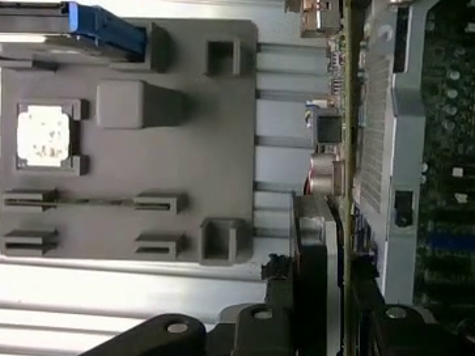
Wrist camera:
**In which direction, left or right, would the processor chip at column 41, row 124 travel across the frame if it were brought toward the middle?**
right

**In a list sorted by increasing x-coordinate, would an object exactly at the image centre come before or after the processor chip at column 41, row 124?**
after

